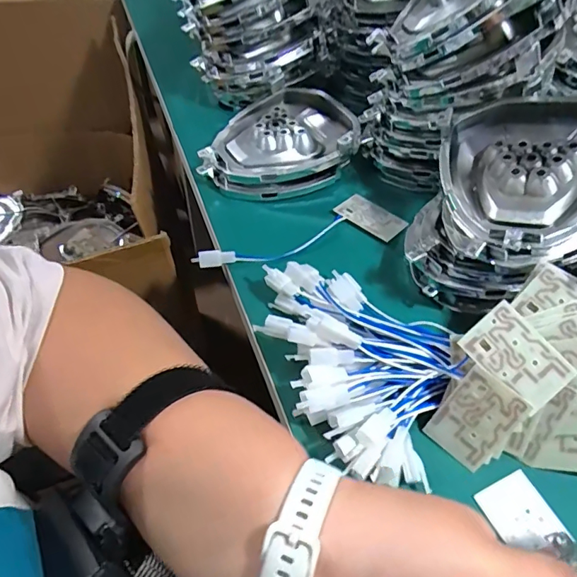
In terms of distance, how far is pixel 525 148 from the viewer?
0.344m

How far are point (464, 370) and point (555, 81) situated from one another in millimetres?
293

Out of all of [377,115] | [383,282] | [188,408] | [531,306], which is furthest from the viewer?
[377,115]

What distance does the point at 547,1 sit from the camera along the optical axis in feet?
1.092

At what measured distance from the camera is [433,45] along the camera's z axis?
14.66 inches

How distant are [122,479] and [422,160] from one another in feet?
1.218

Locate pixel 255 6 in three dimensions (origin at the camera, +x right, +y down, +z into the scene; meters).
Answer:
(-0.032, -0.279, 0.473)

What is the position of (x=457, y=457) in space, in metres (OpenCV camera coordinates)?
(0.108, 0.108, 0.306)

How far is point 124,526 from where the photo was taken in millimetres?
220

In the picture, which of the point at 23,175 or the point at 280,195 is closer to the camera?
the point at 280,195

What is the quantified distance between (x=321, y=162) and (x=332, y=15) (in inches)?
7.62

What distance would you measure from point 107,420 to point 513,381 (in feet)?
0.757

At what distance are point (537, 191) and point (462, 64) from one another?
13.4 cm

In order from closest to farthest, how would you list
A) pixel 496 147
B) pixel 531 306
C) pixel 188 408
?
pixel 188 408
pixel 531 306
pixel 496 147

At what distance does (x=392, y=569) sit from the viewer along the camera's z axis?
0.168 m

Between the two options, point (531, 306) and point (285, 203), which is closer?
point (531, 306)

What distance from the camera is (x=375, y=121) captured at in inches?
18.14

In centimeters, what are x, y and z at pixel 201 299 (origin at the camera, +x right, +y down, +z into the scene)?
(-22.7, 2.8, 124.5)

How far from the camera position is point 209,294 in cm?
126.0

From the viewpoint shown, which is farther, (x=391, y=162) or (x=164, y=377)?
(x=391, y=162)

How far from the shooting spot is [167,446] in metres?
0.206

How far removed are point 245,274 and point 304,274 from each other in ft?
0.195

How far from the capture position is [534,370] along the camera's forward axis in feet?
0.949
